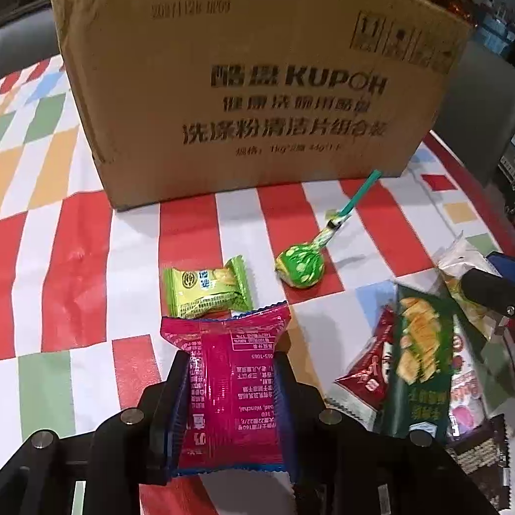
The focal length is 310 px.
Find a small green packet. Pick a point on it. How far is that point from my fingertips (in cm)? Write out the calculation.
Where the fingertips would meet: at (230, 362), depth ≈ 13.1 cm
Small green packet: at (194, 293), depth ≈ 15.4 cm
Forward = object depth - fingertip depth = 15.4 - 13.1 = 2.3 cm
Right of the fingertips ≈ -1.8 cm
Down from the fingertips ≈ -2.9 cm
Total distance = sqrt(forward^2 + right^2 + down^2) = sqrt(2.3^2 + (-1.8)^2 + (-2.9)^2) = 4.1 cm
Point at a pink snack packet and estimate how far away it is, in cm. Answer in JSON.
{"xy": [232, 430], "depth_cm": 10.1}
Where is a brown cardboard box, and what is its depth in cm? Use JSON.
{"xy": [213, 76], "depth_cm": 12.1}
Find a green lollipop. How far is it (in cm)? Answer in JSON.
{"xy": [301, 264], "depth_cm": 15.3}
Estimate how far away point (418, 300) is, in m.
0.137
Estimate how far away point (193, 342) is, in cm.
11.7
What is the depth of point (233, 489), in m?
0.119
